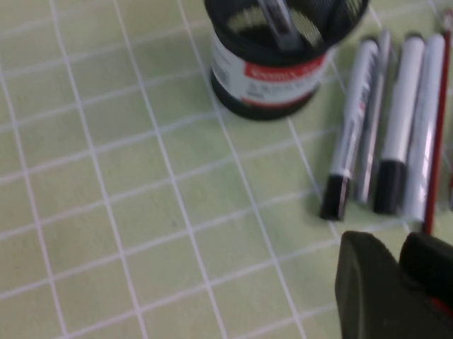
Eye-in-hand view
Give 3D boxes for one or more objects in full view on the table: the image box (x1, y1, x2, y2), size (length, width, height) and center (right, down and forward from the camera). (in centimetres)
- white marker: [403, 34, 445, 222], [14.1, 1.6, 1.9], [13.8, -3.2, 30.6] cm

